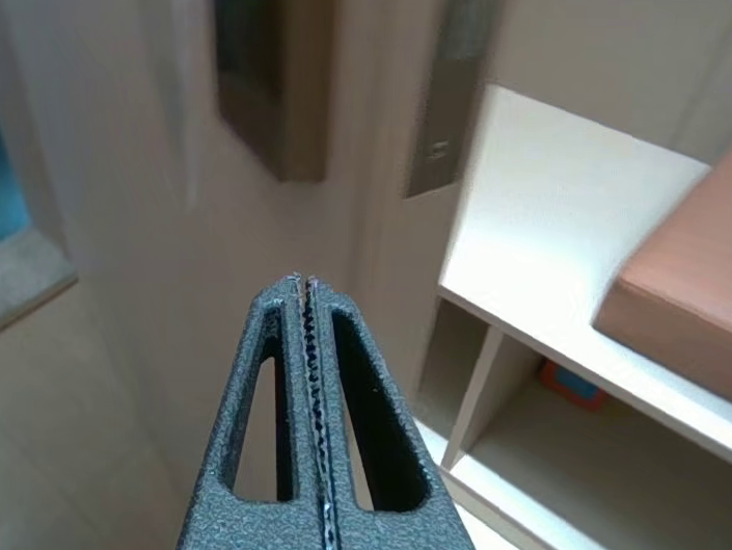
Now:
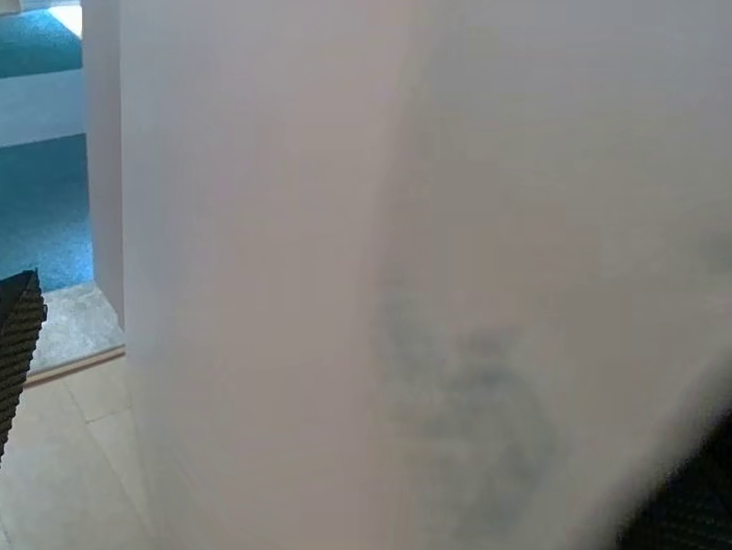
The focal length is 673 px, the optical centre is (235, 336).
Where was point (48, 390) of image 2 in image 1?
[19, 328]
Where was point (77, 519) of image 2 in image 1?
[78, 422]
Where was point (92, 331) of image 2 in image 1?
[42, 268]
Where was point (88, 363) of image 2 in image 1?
[48, 296]
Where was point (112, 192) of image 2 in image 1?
[27, 134]
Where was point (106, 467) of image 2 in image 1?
[90, 376]
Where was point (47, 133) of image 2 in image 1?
out of view
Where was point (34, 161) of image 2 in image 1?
out of view
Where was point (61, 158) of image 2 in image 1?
out of view
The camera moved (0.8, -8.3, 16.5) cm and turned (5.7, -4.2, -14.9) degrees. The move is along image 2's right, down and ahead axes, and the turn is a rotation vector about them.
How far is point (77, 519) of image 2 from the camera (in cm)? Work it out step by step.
In image 1: (78, 422)
Lens distortion: small
With the camera's turn undone = (78, 422) rotated by (-5.7, 4.2, 14.9) degrees = (101, 451)
Shift in y = 451 - 519 = -68 px
Pixels from centre = 451 - 336 = 115 px
Depth = (focal length · move down - pixels from centre · move ahead) / shift = (673 · (-8.3) - 115 · 16.5) / (-68) = (-5585.9 - 1897.5) / (-68) = -7483.4 / (-68) = 110.0 cm
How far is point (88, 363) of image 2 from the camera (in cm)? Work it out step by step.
In image 1: (48, 296)
Lens distortion: small
With the camera's turn undone = (48, 296) rotated by (-5.7, 4.2, 14.9) degrees = (108, 323)
Shift in y = 323 - 363 = -40 px
Pixels from centre = 323 - 336 = -13 px
Depth = (focal length · move down - pixels from centre · move ahead) / shift = (673 · (-8.3) - (-13) · 16.5) / (-40) = (-5585.9 - (-214.5)) / (-40) = -5371.4 / (-40) = 134.3 cm
